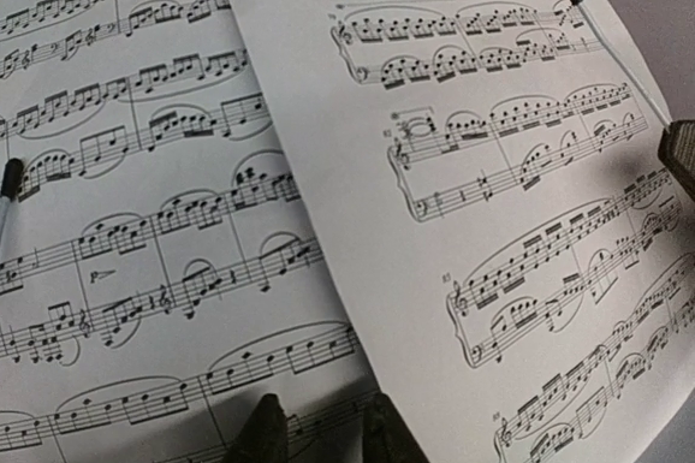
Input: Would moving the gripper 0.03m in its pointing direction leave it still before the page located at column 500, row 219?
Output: yes
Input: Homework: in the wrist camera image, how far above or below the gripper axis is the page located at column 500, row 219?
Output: up 0.031m
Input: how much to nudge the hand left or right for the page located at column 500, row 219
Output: right 0.057m
